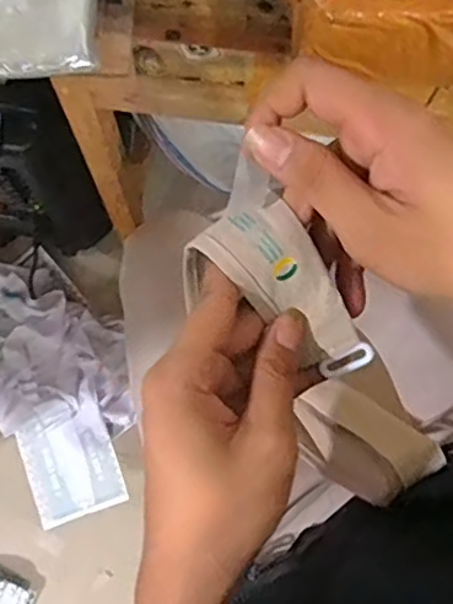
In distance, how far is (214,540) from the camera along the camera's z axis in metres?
0.274

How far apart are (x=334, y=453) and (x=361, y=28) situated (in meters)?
0.243

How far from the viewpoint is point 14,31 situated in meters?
0.465

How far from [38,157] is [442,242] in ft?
2.348

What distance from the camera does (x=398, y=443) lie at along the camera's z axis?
408 millimetres

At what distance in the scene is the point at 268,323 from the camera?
0.319 meters

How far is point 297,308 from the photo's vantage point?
0.321 metres

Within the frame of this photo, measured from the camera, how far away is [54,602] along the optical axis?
44.48 inches

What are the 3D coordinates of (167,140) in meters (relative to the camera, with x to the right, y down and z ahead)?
(-0.073, -0.199, 0.849)

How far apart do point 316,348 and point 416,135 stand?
0.358 ft

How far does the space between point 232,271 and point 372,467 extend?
0.173 m

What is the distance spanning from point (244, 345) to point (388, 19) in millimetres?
190

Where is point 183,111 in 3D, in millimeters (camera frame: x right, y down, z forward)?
(-41, -180, 649)

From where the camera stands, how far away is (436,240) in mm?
270

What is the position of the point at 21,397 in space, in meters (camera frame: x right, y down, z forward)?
(-0.353, 0.164, 1.180)

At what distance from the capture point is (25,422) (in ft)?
3.848

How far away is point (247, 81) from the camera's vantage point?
58.4 cm

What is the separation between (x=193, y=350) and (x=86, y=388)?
2.971ft
